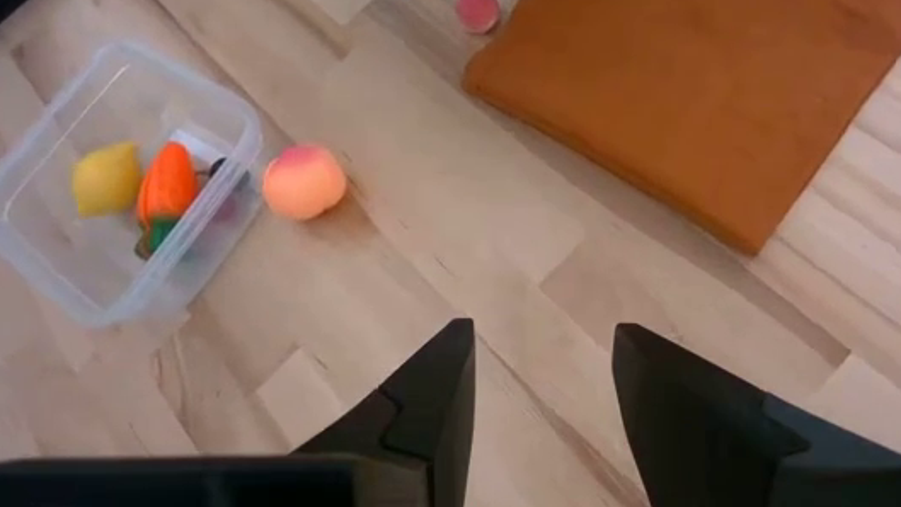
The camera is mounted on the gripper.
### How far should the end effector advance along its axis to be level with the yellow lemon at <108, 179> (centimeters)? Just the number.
29.7

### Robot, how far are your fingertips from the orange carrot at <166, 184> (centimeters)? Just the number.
36.2

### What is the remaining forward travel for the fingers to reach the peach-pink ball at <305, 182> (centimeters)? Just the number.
25.6

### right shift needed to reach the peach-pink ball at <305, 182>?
no

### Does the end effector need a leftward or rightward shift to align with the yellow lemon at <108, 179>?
left

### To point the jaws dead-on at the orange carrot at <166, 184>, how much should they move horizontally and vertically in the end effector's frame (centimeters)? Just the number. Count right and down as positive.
[-23.2, 3.4]

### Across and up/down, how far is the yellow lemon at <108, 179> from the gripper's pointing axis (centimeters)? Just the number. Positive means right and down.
[-28.7, 3.5]

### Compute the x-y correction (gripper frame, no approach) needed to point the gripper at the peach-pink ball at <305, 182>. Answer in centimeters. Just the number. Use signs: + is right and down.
[-12.8, 2.8]

